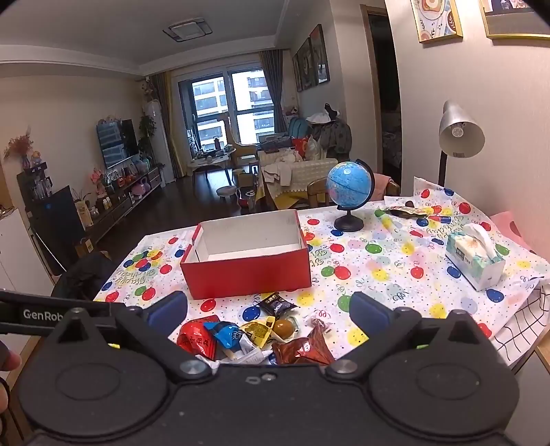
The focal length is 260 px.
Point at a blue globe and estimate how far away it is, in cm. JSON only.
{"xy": [350, 183], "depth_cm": 67.4}
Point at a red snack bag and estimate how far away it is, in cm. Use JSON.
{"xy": [195, 339], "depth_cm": 39.3}
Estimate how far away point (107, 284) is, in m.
0.667
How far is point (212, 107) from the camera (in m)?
4.694
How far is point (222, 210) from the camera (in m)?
3.087
